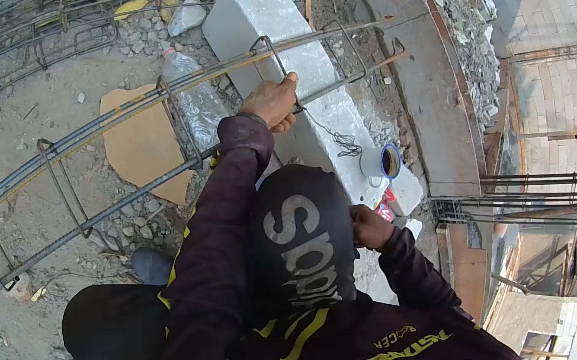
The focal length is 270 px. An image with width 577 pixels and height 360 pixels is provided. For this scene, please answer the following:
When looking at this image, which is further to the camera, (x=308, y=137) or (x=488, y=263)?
(x=488, y=263)

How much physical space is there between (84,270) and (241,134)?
0.504m

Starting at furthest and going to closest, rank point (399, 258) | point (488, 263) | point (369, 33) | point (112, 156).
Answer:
1. point (488, 263)
2. point (369, 33)
3. point (112, 156)
4. point (399, 258)

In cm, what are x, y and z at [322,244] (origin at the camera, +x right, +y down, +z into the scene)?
(3.4, 6.5, 25.8)

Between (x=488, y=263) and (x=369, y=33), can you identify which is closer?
(x=369, y=33)

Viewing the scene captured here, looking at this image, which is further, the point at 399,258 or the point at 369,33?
the point at 369,33

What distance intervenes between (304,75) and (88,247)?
610 millimetres

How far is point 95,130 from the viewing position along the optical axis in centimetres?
30.4

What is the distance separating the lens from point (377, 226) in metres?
0.428

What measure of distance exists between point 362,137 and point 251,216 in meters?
0.404

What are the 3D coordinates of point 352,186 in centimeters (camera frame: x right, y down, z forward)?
(14.3, 1.5, 58.8)

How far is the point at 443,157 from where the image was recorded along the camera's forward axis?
0.949 meters

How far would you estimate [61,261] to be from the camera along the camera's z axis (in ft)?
1.357

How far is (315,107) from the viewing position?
0.532m

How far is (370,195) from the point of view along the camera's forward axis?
61.9cm

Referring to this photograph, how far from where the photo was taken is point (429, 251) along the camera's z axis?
3.617 feet

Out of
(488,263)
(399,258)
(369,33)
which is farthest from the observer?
(488,263)

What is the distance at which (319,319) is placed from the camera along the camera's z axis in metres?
0.300

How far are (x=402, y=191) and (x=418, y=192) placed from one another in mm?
105

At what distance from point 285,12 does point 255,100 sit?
1.035 feet

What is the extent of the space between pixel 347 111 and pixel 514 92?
4637mm

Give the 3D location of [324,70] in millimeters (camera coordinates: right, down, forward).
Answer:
(82, -240, 548)

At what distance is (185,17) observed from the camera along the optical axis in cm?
51.3
